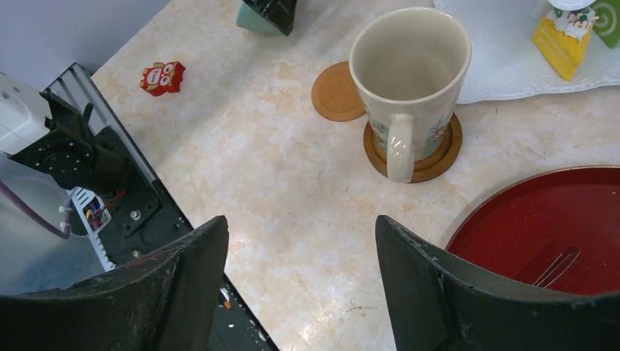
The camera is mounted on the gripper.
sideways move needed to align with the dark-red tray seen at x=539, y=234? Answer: That's 226mm to the right.
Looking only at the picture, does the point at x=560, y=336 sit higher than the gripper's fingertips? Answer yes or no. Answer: No.
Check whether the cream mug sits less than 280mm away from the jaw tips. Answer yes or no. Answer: yes
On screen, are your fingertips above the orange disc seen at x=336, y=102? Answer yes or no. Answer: No.
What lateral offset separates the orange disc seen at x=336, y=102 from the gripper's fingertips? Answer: Close to 39mm to the right.
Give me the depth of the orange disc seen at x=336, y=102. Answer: I'd estimate 413mm.
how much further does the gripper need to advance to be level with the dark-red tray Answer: 72mm from the fingertips.
